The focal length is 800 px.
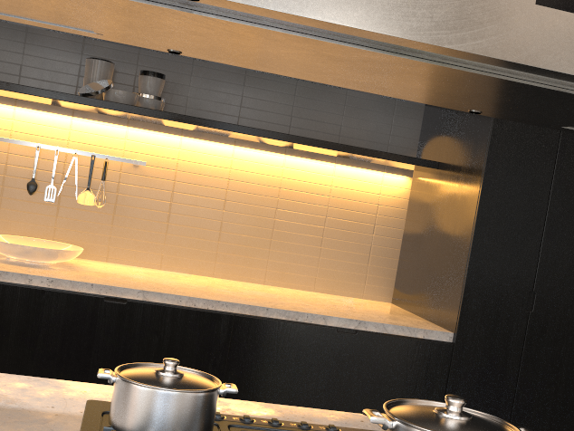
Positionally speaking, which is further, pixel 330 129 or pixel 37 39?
pixel 330 129

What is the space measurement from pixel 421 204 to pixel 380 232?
339mm

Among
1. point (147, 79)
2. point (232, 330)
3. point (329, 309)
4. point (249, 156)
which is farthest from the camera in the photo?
point (249, 156)

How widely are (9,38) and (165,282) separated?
162cm

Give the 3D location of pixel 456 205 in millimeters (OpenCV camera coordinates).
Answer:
(881, -53, 4157)

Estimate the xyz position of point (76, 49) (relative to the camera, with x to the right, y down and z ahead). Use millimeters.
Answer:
(-1170, -923, 4502)

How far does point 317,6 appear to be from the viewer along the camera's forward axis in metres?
1.14

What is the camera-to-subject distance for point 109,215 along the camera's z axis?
4.57 m

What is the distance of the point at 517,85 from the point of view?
1.33 metres

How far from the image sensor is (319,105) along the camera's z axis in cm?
477

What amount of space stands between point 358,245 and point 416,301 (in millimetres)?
541

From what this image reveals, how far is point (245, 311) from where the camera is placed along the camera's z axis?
3739 millimetres

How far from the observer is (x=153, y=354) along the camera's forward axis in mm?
3640

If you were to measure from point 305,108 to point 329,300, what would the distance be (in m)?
1.14

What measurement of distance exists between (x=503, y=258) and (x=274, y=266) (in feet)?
4.62

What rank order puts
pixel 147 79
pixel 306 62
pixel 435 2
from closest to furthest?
1. pixel 435 2
2. pixel 306 62
3. pixel 147 79

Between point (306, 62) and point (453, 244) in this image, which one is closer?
point (306, 62)

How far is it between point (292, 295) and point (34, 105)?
177 cm

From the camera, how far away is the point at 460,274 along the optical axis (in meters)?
3.97

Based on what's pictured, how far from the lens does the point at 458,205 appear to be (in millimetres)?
4133

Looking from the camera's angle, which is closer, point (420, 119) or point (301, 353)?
point (301, 353)

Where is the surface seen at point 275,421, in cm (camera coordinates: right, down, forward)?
(-2, 45, 175)

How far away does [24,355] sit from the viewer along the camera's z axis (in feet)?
11.6
